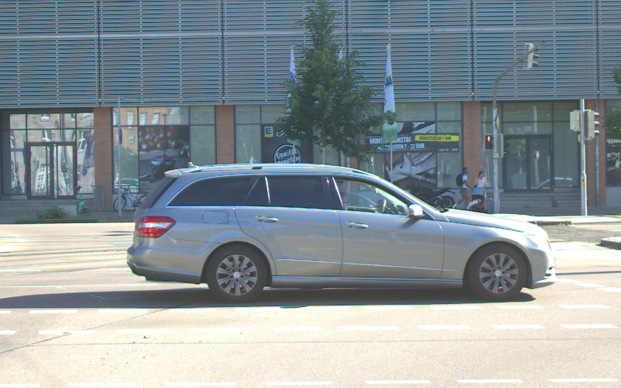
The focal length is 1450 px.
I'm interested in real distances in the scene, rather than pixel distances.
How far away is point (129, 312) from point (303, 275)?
1.96m

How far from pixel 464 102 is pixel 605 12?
7.04 meters

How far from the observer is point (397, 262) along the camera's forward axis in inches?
621

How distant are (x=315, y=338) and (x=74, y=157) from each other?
53.9 m

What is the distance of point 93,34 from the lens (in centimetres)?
6266

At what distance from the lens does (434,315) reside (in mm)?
14680

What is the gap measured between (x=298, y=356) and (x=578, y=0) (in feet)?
173

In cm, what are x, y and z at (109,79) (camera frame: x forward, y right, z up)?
(6271, -869, 494)

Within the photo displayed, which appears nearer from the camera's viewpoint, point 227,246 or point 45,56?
point 227,246

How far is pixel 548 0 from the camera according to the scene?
62185 mm

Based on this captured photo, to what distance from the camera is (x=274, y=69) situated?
62519 millimetres

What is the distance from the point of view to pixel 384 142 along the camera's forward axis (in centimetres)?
5516

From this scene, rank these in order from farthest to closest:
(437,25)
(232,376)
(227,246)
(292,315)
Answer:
(437,25) → (227,246) → (292,315) → (232,376)

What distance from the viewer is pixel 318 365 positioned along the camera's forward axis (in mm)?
11145

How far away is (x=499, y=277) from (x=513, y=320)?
173 centimetres

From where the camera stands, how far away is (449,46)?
205 feet

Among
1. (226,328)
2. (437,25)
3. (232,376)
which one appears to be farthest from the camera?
(437,25)

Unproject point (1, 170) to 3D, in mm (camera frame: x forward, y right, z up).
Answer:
(63353, -13539, 1023)

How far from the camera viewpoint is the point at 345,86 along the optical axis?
5394cm

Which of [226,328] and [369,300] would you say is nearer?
[226,328]

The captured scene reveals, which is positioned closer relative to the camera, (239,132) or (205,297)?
(205,297)

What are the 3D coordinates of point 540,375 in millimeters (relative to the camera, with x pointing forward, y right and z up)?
(10928, 1728, -1355)

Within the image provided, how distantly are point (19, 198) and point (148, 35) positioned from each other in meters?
9.36
